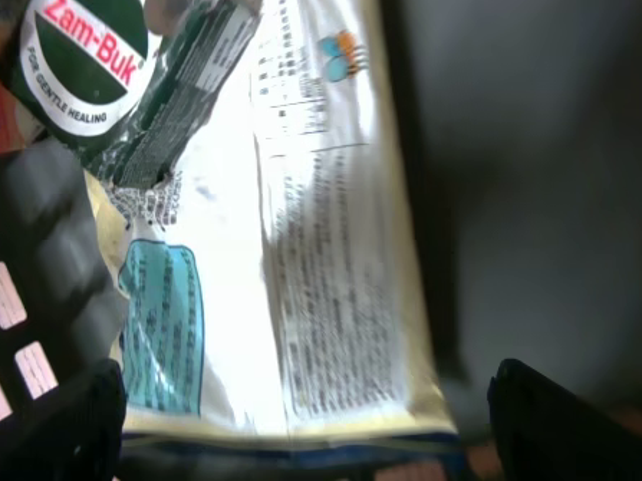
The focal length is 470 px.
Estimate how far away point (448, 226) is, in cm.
18.0
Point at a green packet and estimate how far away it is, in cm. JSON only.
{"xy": [132, 35], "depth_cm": 12.5}
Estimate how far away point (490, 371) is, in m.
0.18
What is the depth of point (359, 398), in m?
0.15
